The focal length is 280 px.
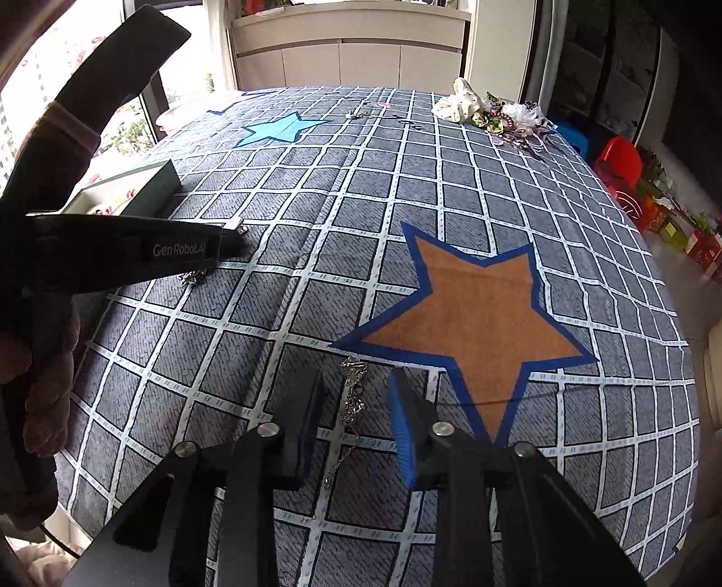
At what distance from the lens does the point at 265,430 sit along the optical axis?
0.248ft

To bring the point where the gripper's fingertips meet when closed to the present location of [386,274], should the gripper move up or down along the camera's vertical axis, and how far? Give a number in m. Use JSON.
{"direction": "up", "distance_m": 0.057}

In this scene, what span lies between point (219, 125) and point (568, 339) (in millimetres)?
526

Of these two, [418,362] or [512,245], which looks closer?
[418,362]

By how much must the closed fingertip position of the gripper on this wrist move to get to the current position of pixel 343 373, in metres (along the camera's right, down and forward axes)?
(-0.006, -0.005, 0.002)

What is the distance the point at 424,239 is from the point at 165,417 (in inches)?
7.59

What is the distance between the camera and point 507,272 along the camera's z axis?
16.5 cm

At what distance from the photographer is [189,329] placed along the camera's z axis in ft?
0.475

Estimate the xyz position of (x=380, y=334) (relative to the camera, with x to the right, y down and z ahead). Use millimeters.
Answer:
(14, 14, 142)

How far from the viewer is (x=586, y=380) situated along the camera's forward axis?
0.120 meters

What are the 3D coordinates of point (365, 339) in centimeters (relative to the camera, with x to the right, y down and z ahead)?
(0.6, 1.6, 14.1)

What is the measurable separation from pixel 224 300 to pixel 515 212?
238mm

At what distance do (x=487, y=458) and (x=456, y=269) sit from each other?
12.4 centimetres

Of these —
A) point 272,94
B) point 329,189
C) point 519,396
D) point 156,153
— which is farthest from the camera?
point 272,94

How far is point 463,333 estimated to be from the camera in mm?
142

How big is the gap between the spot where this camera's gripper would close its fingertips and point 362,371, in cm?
0.7

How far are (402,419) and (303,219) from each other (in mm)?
154

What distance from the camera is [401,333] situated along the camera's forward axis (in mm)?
143

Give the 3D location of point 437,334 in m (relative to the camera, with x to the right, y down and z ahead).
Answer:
(0.044, 0.014, 0.142)

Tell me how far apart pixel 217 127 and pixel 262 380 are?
1.407ft

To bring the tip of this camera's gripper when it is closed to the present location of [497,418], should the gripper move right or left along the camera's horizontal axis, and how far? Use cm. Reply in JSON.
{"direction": "right", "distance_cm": 7.0}

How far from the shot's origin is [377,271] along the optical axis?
0.166 metres

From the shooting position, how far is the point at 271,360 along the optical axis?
0.134m

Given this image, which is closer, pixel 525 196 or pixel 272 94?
pixel 525 196

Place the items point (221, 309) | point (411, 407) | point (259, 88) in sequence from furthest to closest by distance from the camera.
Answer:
point (259, 88) → point (221, 309) → point (411, 407)

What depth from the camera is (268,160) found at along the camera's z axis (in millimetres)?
248
